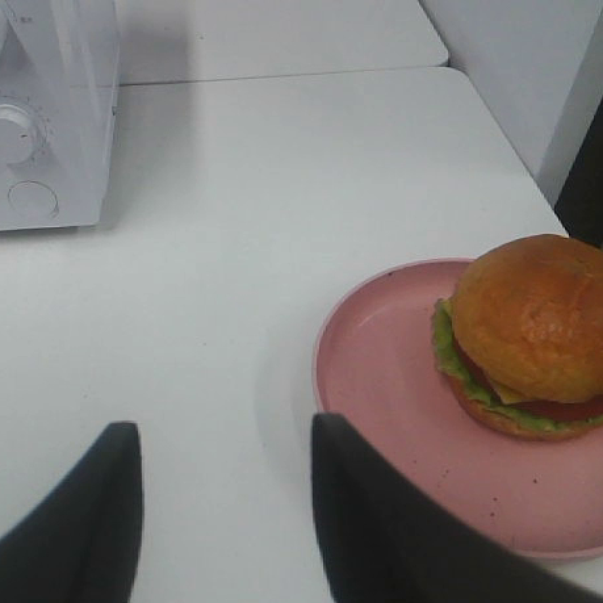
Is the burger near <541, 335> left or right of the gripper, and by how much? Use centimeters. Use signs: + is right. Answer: 17.2
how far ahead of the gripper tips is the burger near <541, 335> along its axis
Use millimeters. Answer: 208
